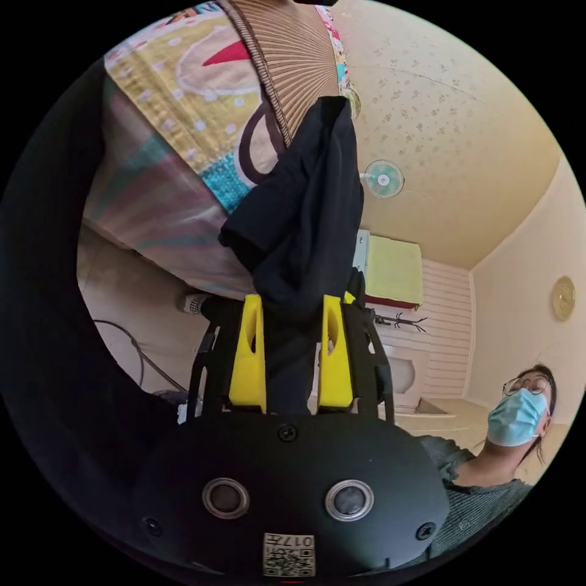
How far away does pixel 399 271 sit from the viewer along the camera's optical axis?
2151 millimetres

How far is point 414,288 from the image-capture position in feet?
6.77

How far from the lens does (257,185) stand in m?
0.12

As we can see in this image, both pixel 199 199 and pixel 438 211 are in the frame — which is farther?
pixel 438 211

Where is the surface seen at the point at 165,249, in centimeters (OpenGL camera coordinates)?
(-20.5, 7.8, -21.8)

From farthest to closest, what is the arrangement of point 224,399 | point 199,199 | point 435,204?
1. point 435,204
2. point 199,199
3. point 224,399

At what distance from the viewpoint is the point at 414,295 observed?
204.6cm

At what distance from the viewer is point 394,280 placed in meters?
2.14

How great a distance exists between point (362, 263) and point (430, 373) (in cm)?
201.7

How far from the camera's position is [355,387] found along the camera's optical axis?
6.6 centimetres

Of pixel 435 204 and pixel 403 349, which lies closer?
pixel 435 204

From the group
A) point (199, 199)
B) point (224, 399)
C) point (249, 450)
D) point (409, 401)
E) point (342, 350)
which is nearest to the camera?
point (249, 450)

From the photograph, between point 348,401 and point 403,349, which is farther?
point 403,349

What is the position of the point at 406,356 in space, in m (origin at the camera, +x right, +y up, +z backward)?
(1.616, -0.830, -2.166)

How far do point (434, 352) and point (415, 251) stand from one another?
5.207ft

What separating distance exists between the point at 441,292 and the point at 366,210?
184.1cm

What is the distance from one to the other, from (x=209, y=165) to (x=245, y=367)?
0.13 metres

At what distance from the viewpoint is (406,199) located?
157.4 centimetres

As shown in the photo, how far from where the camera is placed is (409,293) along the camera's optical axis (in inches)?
81.40

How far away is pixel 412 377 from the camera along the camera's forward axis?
6.789ft

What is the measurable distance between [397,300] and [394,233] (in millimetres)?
970

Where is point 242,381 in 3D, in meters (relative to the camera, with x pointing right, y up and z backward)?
(-0.023, -0.035, -0.067)
